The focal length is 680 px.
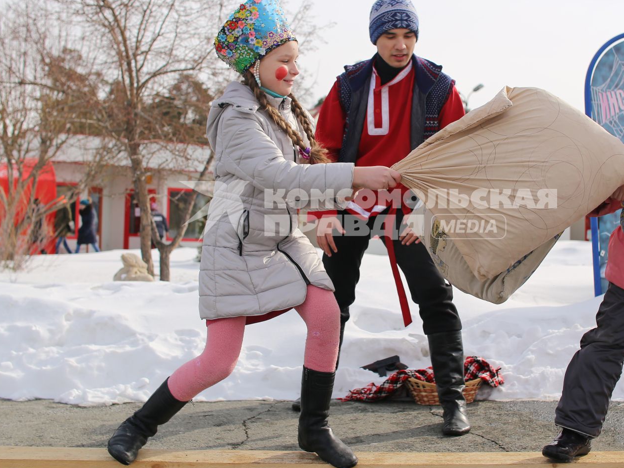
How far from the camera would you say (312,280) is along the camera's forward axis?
2.48 meters

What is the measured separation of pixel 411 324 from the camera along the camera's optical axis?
4882 mm

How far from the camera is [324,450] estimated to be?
250 centimetres

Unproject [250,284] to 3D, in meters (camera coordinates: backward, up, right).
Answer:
(-2.42, -0.18, -0.21)

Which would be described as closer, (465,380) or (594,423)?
(594,423)

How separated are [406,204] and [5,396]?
2.41 meters

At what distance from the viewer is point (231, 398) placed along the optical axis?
3782 millimetres

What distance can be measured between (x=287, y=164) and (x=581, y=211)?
1.03 meters

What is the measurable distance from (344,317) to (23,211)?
385 inches

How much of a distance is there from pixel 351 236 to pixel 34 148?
10.7 metres

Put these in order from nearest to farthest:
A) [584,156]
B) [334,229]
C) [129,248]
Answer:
1. [584,156]
2. [334,229]
3. [129,248]

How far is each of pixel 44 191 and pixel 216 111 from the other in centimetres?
1716

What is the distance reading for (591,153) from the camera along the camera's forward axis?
2.32m

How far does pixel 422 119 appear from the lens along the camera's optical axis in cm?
312

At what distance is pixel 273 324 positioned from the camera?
479 centimetres

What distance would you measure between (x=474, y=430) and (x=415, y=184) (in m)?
1.23

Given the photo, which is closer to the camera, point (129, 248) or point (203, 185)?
point (203, 185)

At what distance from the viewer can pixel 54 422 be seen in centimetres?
331

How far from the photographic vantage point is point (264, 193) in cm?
246

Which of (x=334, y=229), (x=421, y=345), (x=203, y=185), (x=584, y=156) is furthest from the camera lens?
(x=203, y=185)

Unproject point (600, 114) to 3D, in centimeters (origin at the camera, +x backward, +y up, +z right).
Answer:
(-622, 113, 273)

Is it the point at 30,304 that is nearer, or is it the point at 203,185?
the point at 30,304

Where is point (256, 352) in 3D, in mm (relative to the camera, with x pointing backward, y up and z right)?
(-4352, -742, -341)
